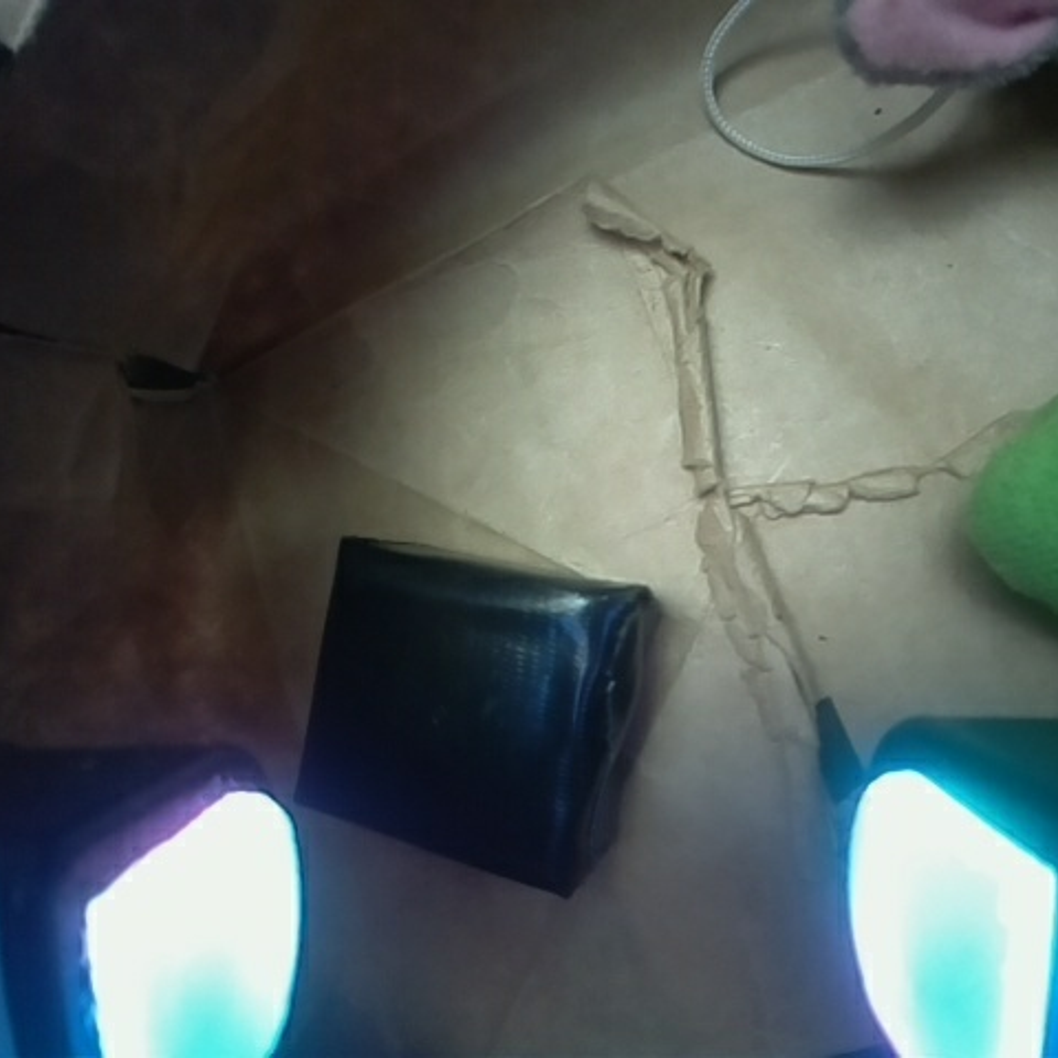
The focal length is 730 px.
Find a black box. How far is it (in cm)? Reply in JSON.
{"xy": [477, 704], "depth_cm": 9.8}
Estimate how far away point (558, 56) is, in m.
0.116
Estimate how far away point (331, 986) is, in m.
0.128
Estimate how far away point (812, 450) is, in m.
0.108
